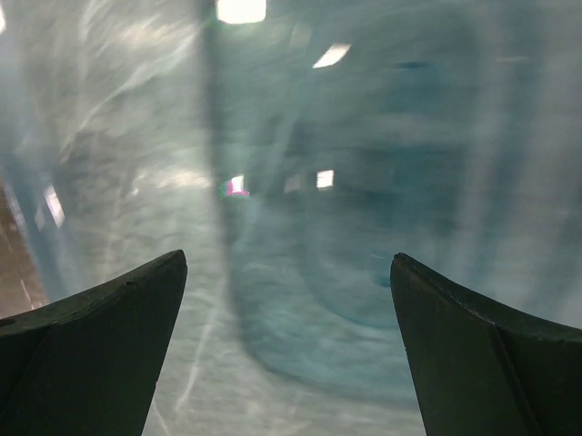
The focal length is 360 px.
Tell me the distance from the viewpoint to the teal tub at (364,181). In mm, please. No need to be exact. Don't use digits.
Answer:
one hundred seventy-three millimetres
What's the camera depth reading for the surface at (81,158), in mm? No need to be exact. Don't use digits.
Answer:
one hundred ninety-six millimetres
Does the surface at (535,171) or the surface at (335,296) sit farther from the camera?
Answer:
the surface at (335,296)
